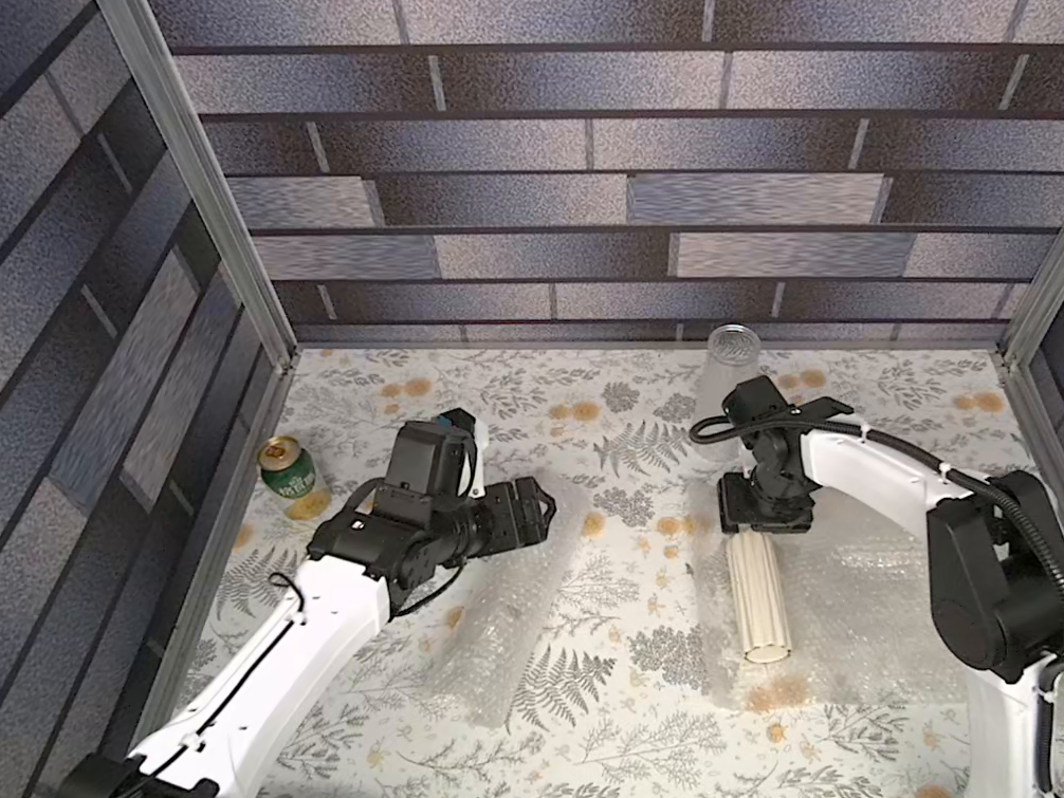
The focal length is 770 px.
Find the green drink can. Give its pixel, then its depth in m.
(288, 468), 0.955 m
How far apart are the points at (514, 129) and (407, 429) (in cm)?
52.3
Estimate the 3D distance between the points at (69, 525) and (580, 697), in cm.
57.0
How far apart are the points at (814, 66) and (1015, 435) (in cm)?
60.4
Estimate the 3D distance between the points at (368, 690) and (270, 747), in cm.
44.4
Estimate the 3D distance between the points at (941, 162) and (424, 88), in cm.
68.4
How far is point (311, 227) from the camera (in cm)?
110.7
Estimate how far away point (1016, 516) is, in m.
0.592
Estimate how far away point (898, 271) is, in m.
1.182
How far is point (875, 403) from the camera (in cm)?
116.3
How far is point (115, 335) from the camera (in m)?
0.852
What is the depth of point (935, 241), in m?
1.131
